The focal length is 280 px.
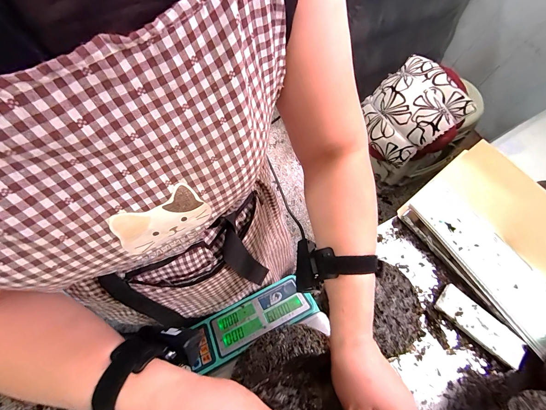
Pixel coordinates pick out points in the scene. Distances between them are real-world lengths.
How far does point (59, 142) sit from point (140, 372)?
20.6 cm

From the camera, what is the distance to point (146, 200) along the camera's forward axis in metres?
0.187

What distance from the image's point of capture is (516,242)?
2.443 ft

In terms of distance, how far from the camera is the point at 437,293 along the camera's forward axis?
68.0 centimetres

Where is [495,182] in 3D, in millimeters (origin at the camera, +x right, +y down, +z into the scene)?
(593, -60, 741)

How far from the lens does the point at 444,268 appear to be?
69.9 centimetres

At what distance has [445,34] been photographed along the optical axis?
135.5cm

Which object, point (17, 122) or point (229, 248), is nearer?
point (17, 122)

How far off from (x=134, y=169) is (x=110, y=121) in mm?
32

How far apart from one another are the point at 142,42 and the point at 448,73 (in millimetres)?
1243

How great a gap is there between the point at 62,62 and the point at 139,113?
0.133 ft

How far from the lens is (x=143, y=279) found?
33.1cm

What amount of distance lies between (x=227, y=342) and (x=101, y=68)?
0.467 metres

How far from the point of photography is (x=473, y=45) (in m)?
1.434

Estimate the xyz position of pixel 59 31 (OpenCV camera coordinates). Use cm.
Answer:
(-9.9, -8.0, 12.9)

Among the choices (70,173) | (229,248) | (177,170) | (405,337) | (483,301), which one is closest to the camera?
(70,173)

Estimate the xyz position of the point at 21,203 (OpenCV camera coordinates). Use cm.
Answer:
(-13.6, -0.1, 15.0)

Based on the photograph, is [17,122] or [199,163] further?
[199,163]

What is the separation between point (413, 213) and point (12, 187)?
29.73 inches

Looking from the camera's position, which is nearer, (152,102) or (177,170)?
(152,102)

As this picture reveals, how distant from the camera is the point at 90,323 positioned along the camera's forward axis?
282 mm

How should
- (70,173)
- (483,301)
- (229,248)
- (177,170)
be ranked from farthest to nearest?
(483,301)
(229,248)
(177,170)
(70,173)

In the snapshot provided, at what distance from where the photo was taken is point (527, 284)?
65.1 centimetres
